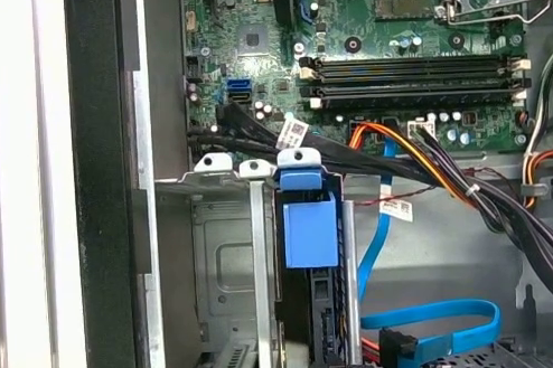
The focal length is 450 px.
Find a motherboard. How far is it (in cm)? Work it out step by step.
Location: (326, 35)
Endpoints: (186, 46), (524, 46)
Apparent size = 524 - 186 = 338 px
Actual size ≈ 24.8 cm
Distance = focal length × actual size / apparent size = 450 × 24.8 / 338 = 33.0 cm
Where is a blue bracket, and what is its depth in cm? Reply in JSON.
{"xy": [308, 220], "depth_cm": 18.2}
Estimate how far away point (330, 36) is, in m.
0.32
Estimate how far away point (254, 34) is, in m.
0.32
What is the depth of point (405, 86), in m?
0.32
